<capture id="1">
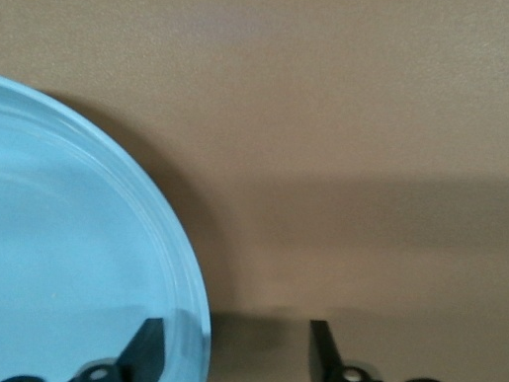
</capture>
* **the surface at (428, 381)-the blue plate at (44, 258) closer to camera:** The surface at (428, 381)
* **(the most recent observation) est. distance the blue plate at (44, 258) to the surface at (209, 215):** 2.9 in
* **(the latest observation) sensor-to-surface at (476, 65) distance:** 5.9 in
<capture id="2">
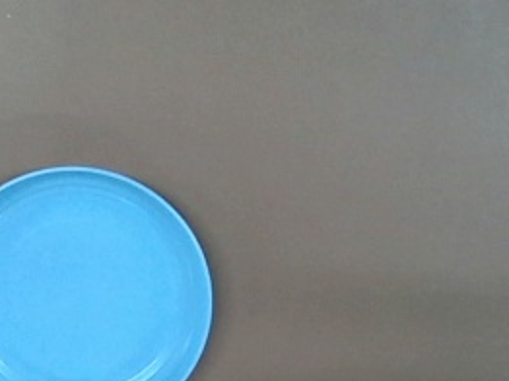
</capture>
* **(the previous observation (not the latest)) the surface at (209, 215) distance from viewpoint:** 6.5 in
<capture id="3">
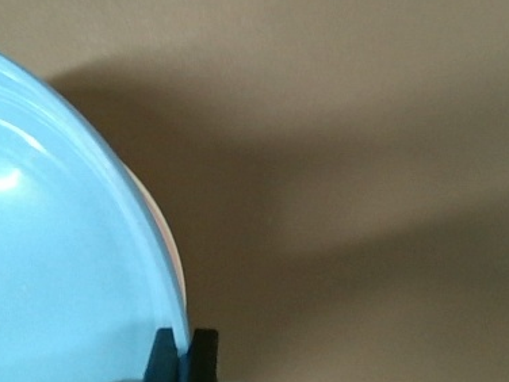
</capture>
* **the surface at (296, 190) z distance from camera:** 10.8 in
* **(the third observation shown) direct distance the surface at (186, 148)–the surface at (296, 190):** 2.4 in
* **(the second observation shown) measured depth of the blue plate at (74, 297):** 21.3 in
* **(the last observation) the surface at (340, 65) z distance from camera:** 10.3 in
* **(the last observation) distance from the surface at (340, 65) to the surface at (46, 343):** 7.2 in
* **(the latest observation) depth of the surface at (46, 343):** 6.4 in
